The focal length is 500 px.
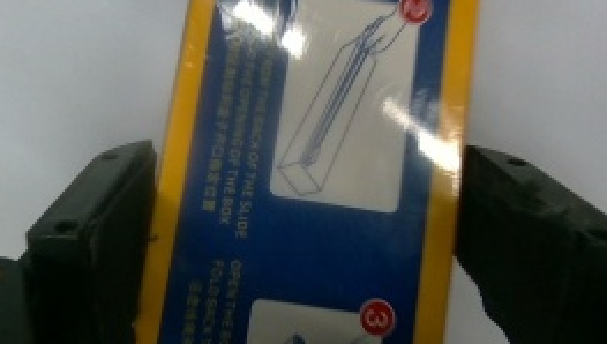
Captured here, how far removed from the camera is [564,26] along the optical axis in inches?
6.21

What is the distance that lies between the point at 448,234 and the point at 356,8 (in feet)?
0.125

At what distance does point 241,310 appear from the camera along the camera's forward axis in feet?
0.246

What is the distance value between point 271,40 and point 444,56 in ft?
0.090

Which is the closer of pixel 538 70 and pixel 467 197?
pixel 467 197

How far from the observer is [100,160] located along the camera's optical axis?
0.081m

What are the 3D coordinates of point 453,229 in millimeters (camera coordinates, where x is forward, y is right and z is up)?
(81, 23, -9)

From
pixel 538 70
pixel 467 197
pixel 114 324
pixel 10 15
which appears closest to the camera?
pixel 114 324

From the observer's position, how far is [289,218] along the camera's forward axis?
0.251ft

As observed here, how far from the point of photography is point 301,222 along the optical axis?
77 millimetres

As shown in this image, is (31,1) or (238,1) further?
(31,1)

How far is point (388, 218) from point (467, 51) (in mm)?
30

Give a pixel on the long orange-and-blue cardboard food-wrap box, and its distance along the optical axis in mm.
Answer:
[321, 132], 78 mm

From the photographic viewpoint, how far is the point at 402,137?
0.260 ft

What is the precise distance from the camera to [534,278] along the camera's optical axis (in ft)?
0.254

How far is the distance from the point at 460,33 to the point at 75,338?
2.89 inches

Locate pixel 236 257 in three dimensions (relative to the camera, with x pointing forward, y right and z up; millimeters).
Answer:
(76, -10, -13)

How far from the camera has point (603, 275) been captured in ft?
0.229
